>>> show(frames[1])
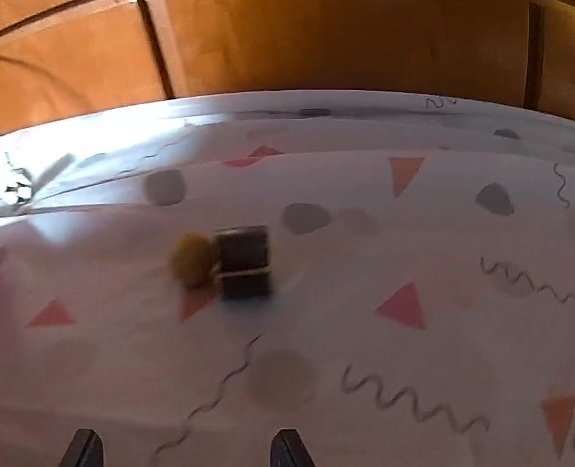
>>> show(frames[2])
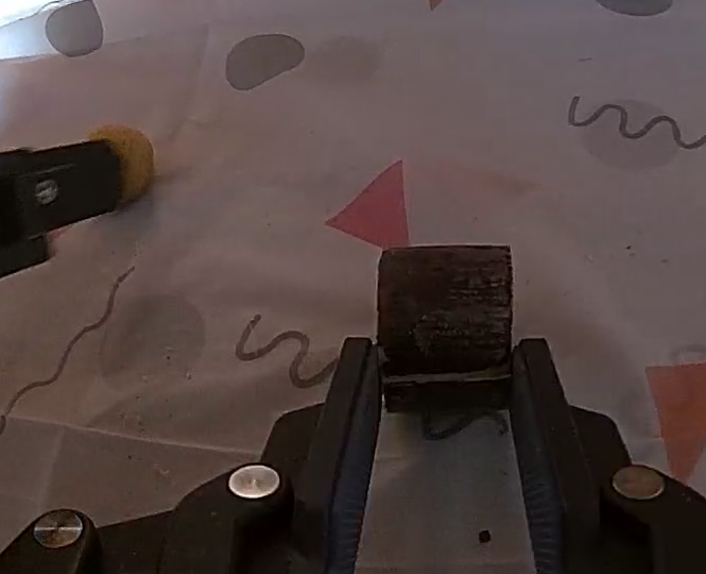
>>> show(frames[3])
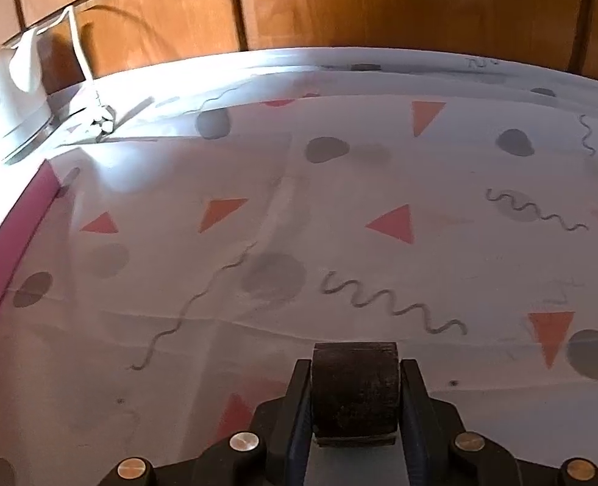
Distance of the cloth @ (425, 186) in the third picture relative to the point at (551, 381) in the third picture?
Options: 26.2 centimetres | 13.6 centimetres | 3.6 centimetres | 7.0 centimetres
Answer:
13.6 centimetres
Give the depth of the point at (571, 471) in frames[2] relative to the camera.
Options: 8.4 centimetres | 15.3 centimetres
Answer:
8.4 centimetres
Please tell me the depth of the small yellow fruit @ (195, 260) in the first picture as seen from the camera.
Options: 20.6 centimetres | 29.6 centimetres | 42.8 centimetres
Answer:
20.6 centimetres
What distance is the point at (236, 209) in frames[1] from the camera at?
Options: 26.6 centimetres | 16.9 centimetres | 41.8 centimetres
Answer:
26.6 centimetres
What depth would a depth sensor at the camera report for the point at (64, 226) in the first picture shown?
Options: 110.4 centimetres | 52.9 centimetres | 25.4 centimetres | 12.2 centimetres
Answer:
25.4 centimetres
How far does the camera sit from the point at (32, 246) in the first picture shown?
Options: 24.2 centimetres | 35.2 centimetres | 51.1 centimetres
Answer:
24.2 centimetres
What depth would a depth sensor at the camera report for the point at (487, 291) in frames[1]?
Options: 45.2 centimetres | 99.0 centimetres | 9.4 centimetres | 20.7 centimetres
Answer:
20.7 centimetres
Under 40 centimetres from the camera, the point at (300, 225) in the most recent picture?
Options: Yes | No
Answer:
Yes
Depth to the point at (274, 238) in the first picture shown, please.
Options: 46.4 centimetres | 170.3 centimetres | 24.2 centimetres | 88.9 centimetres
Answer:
24.2 centimetres
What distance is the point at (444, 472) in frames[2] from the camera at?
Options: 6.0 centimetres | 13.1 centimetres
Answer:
13.1 centimetres
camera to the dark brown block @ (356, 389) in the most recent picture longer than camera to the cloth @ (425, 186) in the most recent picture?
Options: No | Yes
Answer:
No
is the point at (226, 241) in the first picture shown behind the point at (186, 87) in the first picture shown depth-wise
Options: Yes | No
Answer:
No
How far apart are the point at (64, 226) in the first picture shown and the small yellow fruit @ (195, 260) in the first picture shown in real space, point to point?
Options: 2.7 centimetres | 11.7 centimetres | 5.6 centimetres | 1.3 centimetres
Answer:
11.7 centimetres
